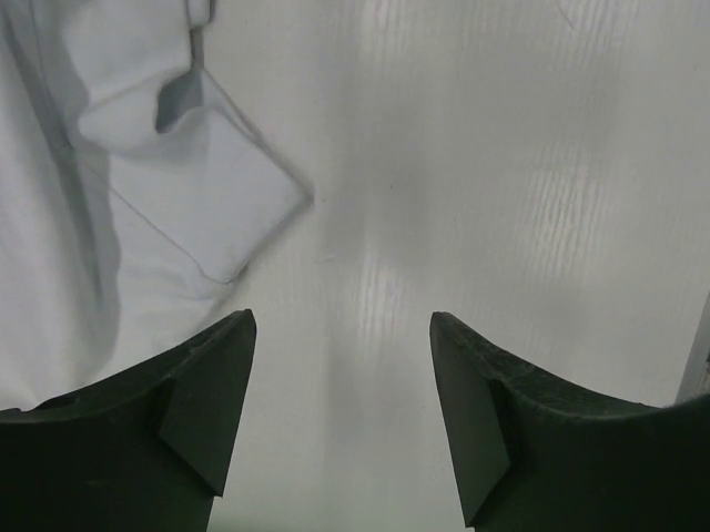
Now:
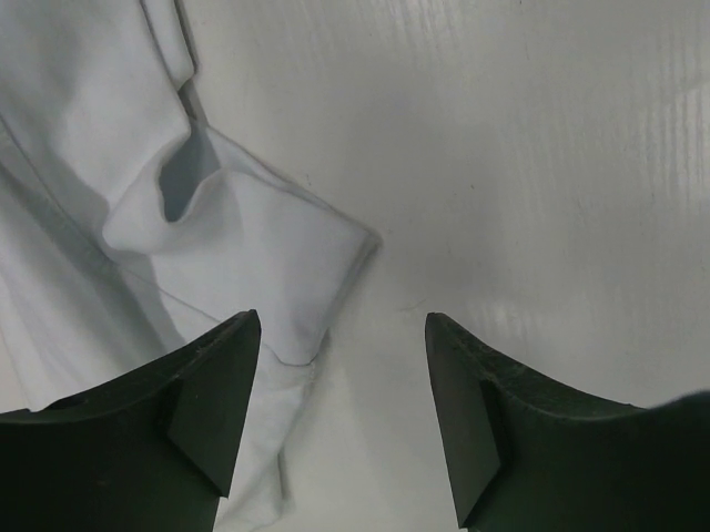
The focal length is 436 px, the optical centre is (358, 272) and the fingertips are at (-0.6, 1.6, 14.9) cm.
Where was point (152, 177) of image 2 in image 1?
[153, 91]
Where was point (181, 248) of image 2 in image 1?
[142, 158]
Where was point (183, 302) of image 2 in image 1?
[129, 203]
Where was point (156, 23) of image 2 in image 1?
out of view
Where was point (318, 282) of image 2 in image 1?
[255, 220]
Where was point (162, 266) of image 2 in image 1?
[119, 166]
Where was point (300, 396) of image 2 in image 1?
[208, 309]
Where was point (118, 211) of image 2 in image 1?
[103, 106]
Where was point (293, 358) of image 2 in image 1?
[215, 274]
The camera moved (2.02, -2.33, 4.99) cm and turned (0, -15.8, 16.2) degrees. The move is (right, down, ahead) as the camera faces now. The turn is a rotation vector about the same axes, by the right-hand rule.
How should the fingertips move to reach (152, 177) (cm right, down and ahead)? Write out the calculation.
Same point in image 1: (153, 91)
Lens distortion: small
Corrected for the turn = (153, 91) rotated by (0, 15.8, -16.2) degrees = (248, 151)
Parallax in x = 248 - 152 = 96 px
Pixels from centre = 248 - 358 = -110 px
Depth = (focal length * move right - pixels from centre * move ahead) / parallax = (436 * 2.02 - (-110) * 4.99) / 96 = (880.72 - (-548.9)) / 96 = 1429.62 / 96 = 14.9 cm
Right of the camera = (x - centre x) * depth / focal length = (152 - 358) * 14.9 / 436 = -7.0 cm
Down from the camera = (y - centre y) * depth / focal length = (177 - 272) * 14.9 / 436 = -3.2 cm
Offset = (right, down, depth) - fingertips = (-7.0, -3.2, 14.9) - (-0.6, 1.6, 14.9) = (-6.4, -4.8, 0.0) cm
Between the fingers? no
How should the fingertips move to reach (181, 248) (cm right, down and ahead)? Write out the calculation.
Same point in image 1: (142, 158)
Lens distortion: small
Corrected for the turn = (142, 158) rotated by (0, 15.8, -16.2) degrees = (255, 212)
Parallax in x = 255 - 181 = 74 px
Pixels from centre = 255 - 358 = -103 px
Depth = (focal length * move right - pixels from centre * move ahead) / parallax = (436 * 2.02 - (-103) * 4.99) / 74 = (880.72 - (-513.97)) / 74 = 1394.69 / 74 = 18.8 cm
Right of the camera = (x - centre x) * depth / focal length = (181 - 358) * 18.8 / 436 = -7.6 cm
Down from the camera = (y - centre y) * depth / focal length = (248 - 272) * 18.8 / 436 = -1.0 cm
Offset = (right, down, depth) - fingertips = (-7.6, -1.0, 18.8) - (-0.6, 1.6, 14.9) = (-7.0, -2.6, 3.9) cm
Between the fingers? no
